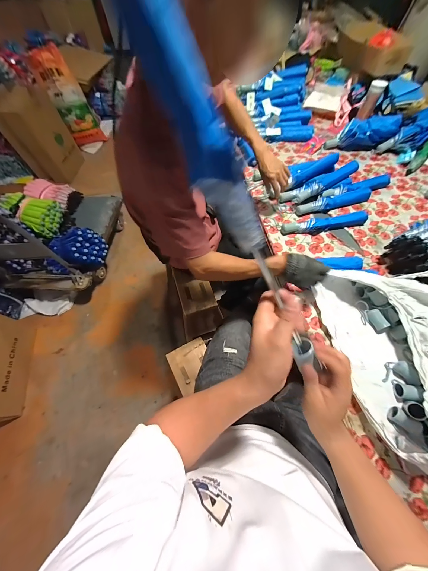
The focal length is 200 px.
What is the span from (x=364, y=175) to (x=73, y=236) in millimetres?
1634

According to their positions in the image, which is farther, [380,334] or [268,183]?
[268,183]

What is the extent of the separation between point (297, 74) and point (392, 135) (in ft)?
1.955

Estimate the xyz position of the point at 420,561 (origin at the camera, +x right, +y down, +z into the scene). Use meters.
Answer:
(0.270, 0.360, 0.267)

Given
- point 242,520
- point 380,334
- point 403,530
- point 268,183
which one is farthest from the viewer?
point 268,183

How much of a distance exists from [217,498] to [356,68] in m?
2.001

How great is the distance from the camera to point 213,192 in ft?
0.642

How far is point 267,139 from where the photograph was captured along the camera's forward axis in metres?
1.101

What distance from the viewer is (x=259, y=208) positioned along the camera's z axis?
2.869ft

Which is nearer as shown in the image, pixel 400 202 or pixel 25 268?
pixel 400 202

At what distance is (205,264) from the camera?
1.630 ft

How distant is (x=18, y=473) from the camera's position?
3.580ft

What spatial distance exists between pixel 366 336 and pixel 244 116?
79.5cm

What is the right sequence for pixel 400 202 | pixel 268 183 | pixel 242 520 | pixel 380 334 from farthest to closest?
1. pixel 400 202
2. pixel 268 183
3. pixel 380 334
4. pixel 242 520

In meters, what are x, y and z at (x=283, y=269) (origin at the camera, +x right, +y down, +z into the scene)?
(0.195, -0.046, 0.576)

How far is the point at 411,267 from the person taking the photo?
655mm

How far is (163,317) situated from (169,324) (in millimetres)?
63

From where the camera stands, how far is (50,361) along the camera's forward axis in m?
1.304

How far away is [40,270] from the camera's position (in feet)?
4.468

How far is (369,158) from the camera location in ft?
3.347

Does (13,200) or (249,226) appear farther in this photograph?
(13,200)

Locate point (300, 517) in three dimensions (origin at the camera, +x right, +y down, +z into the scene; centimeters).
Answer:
(10.9, 29.1, 25.7)

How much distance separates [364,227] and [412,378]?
574 mm
